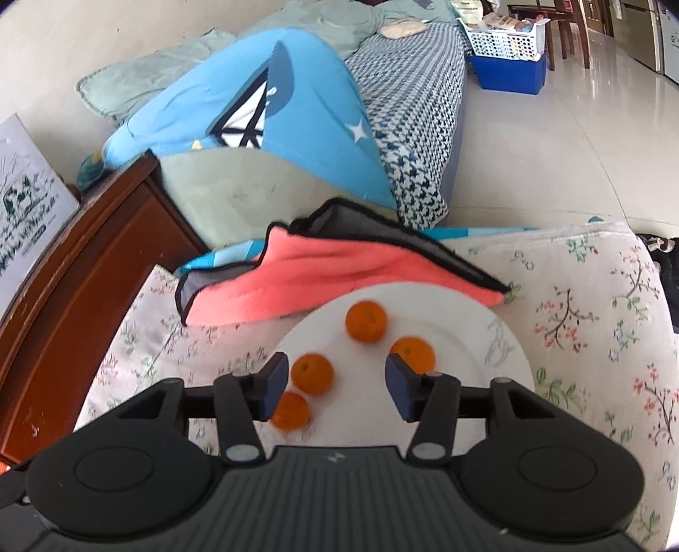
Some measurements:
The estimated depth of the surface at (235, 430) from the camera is 6 cm.
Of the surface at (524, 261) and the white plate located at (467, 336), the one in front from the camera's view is the white plate located at (467, 336).
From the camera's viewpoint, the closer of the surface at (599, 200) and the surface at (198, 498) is the surface at (198, 498).
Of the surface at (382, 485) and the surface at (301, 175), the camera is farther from the surface at (301, 175).
